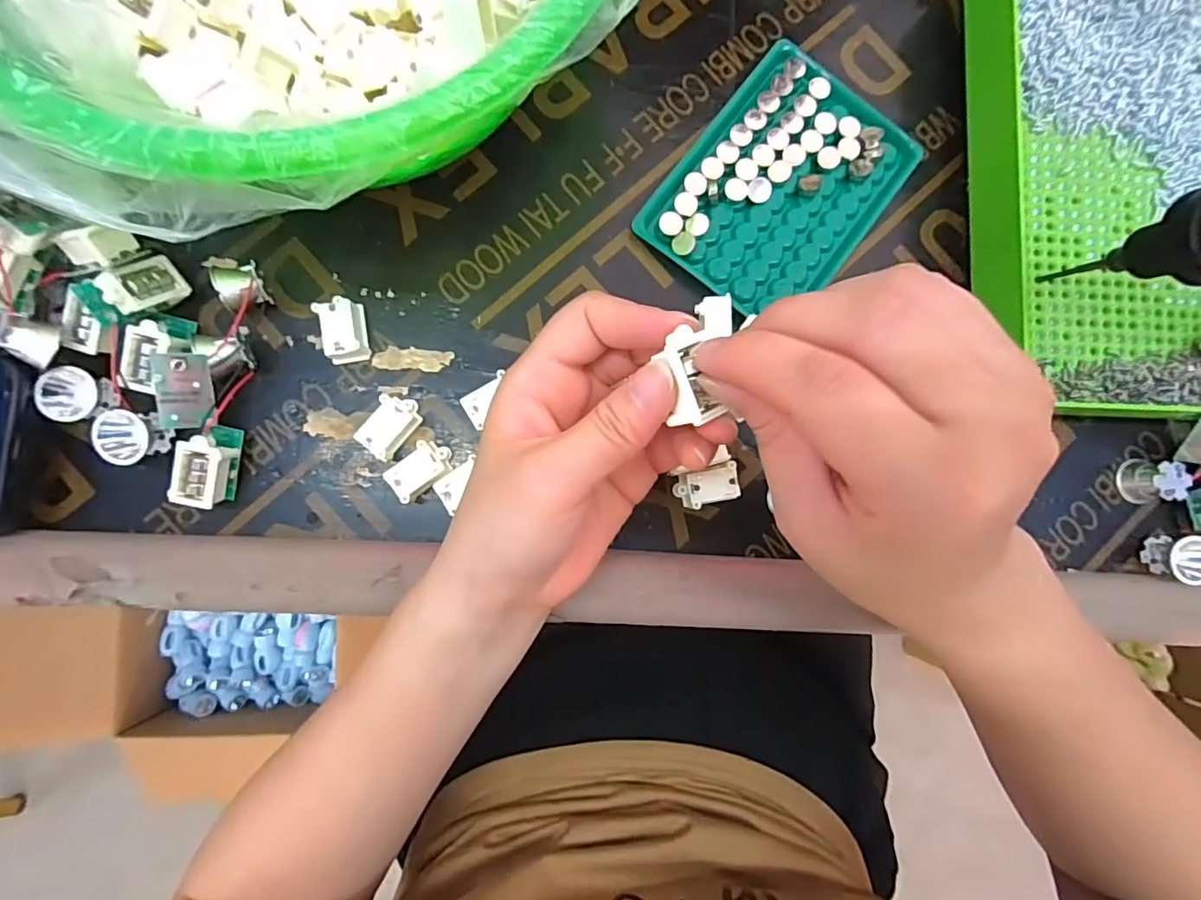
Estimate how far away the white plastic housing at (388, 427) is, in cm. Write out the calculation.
Endpoints: (414, 400), (371, 454)
Real size ≈ 3.2 cm
Apparent size = √((414 − 371)² + (454 − 400)²) = 69 px
Focal length ≈ 530 px
Distance from the camera = focal length × real size ÷ apparent size = 530 × 3.2 ÷ 69 = 24.6 cm
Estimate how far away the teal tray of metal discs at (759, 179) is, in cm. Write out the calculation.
Endpoints: (851, 89), (700, 283)
Real size ≈ 12.4 cm
Apparent size = √((851 − 700)² + (283 − 89)²) = 246 px
Distance from the camera = focal length × real size ÷ apparent size = 530 × 12.4 ÷ 246 = 26.7 cm
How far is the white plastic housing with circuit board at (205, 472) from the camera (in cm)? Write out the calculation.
Endpoints: (213, 427), (212, 508)
Real size ≈ 3.5 cm
Apparent size = √((213 − 212)² + (508 − 427)²) = 81 px
Distance from the camera = focal length × real size ÷ apparent size = 530 × 3.5 ÷ 81 = 22.9 cm
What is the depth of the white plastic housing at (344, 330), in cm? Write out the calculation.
Endpoints: (334, 296), (352, 363)
Real size ≈ 3.2 cm
Apparent size = √((352 − 334)² + (363 − 296)²) = 69 px
Distance from the camera = focal length × real size ÷ apparent size = 530 × 3.2 ÷ 69 = 24.6 cm
